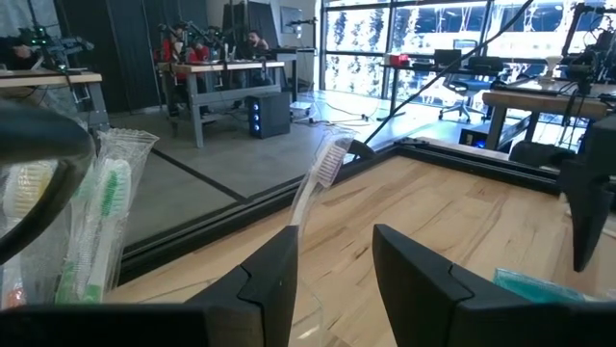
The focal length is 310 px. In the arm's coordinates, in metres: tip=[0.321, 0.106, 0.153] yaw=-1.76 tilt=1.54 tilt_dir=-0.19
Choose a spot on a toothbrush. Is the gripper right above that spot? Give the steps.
Toothbrush: at (29, 178)
Spot straight below the gripper: below the picture
Offset right in the picture ≈ -0.152 m
Offset up in the picture ≈ 0.048 m
Picture right, in the arm's axes = (cos(yaw), sin(yaw)) = (cos(-1.76), sin(-1.76)) = (-0.188, -0.982)
Picture up, in the arm's axes = (-sin(yaw), cos(yaw)) = (0.982, -0.188)
Move = offset right × picture right + offset up × picture up = -0.152 × (-0.188, -0.982) + 0.048 × (0.982, -0.188) = (0.076, 0.140) m
Goal = tip + move = (0.321, 0.106) + (0.076, 0.140) = (0.397, 0.246) m
Length of the move = √(0.076² + 0.140²) = 0.159 m
Lined up (within 0.02 m)? 0.159 ≥ 0.02, so no
